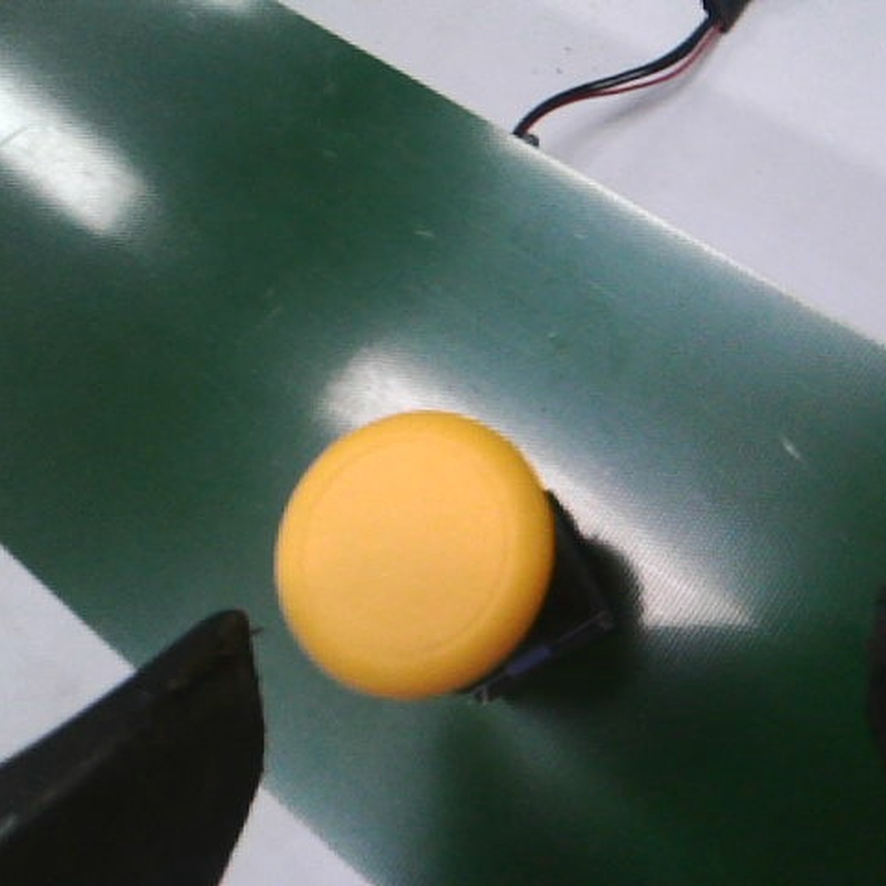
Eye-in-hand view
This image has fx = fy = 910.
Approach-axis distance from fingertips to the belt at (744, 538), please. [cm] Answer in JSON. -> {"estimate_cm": 6.9}
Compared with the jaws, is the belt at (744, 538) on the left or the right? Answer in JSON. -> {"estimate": "right"}
